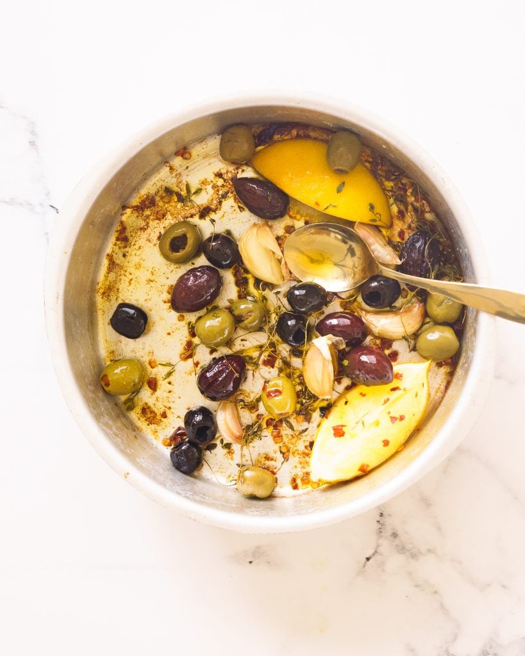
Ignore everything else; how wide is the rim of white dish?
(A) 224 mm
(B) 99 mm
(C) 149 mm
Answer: (A) 224 mm
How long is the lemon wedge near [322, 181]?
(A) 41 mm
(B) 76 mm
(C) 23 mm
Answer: (B) 76 mm
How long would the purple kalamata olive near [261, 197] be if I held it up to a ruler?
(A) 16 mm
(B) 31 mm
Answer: (B) 31 mm
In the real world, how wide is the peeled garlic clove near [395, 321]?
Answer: 14 mm.
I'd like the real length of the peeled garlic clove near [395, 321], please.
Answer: 31 mm.
